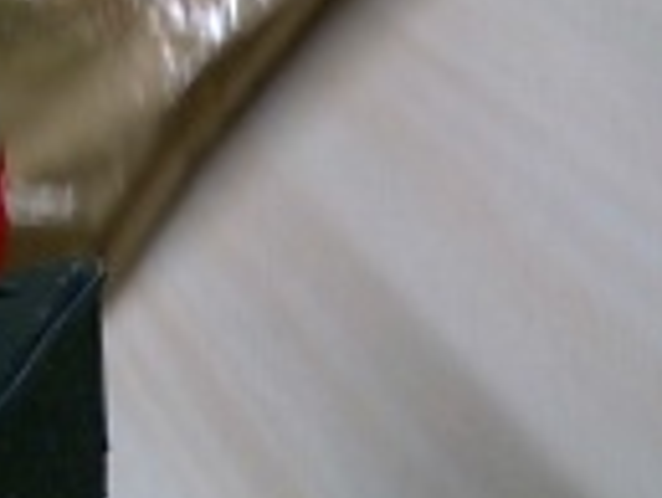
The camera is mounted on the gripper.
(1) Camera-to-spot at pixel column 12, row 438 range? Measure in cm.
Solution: I'd estimate 7.6 centimetres.
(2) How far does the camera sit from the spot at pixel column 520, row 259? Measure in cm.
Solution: About 16.7 centimetres.
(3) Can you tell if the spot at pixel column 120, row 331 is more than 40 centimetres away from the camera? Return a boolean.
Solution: False
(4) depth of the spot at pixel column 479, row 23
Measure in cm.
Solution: It's roughly 19.2 centimetres from the lens.
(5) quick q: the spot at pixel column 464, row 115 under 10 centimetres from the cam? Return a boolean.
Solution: False
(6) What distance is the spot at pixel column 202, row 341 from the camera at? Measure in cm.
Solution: 17.7 centimetres or so.
